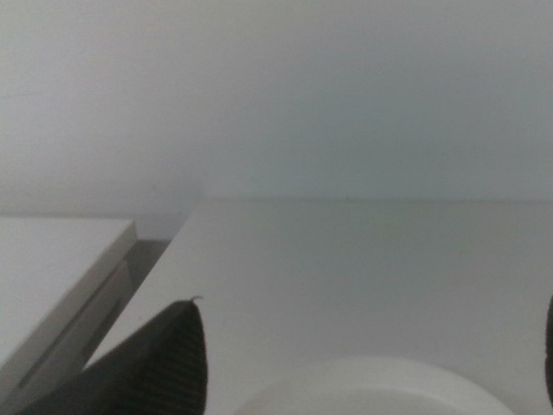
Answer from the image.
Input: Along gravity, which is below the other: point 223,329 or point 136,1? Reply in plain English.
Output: Of point 223,329 and point 136,1, point 223,329 is lower.
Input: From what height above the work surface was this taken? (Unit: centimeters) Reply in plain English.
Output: The camera is 27.7cm above the work surface.
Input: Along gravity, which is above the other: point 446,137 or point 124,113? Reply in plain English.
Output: Of point 446,137 and point 124,113, point 124,113 is higher.
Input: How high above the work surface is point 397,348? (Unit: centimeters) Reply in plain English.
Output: Point 397,348 is 0.0cm above the work surface.
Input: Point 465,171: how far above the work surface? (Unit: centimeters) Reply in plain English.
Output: Measured up from the work surface, point 465,171 is at 3.8cm.
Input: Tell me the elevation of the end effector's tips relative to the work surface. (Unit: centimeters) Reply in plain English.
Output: The tool tip's height over the work surface is 20.0cm.
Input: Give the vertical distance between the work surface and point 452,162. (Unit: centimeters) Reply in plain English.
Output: Measured up from the work surface, point 452,162 is at 4.9cm.
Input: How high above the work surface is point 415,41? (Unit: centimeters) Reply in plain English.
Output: Point 415,41 is 18.1cm above the work surface.
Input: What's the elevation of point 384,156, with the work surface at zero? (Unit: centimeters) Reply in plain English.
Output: Point 384,156 is 5.6cm above the work surface.
